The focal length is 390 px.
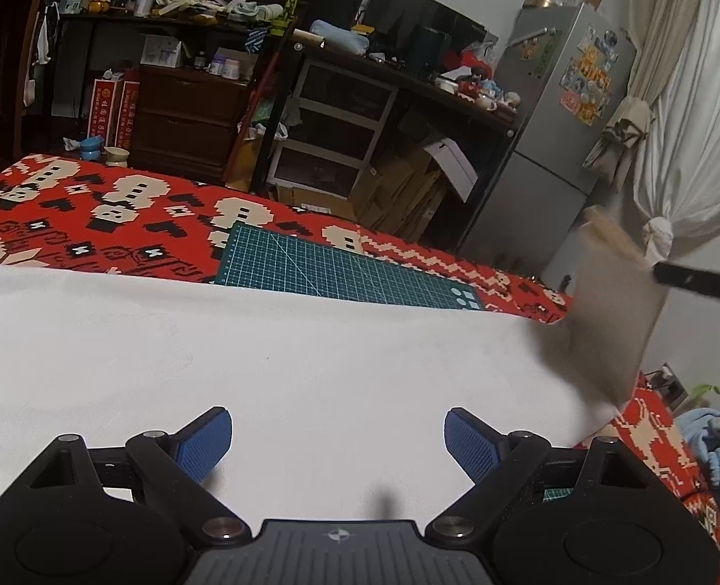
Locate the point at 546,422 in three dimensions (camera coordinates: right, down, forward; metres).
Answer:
(0.164, 0.110, 0.296)

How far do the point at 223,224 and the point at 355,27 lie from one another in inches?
56.61

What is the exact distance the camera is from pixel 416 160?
5.466ft

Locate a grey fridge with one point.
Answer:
(550, 146)

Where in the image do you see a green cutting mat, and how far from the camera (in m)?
(340, 271), 0.393 m

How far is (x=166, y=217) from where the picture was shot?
0.35 metres

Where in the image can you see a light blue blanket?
[712, 455]

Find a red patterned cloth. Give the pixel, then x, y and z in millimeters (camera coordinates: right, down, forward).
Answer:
(93, 213), at (-259, -83, 310)

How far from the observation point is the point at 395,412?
0.24 m

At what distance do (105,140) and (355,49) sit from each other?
50.35 inches

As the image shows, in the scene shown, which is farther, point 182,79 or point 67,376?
point 182,79

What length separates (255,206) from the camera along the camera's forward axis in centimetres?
44.2

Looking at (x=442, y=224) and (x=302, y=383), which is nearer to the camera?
(x=302, y=383)

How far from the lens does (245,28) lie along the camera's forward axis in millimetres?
1274

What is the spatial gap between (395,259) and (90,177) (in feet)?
1.27

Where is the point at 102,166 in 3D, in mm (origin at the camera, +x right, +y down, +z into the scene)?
(-320, -166, 391)

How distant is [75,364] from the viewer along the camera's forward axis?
172 millimetres

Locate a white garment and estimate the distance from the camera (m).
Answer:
[245, 365], 0.227 m

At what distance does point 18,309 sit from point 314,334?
21.0 cm

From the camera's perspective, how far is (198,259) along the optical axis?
31.8cm

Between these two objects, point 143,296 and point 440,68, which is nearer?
point 143,296

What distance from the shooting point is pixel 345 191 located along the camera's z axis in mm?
1976
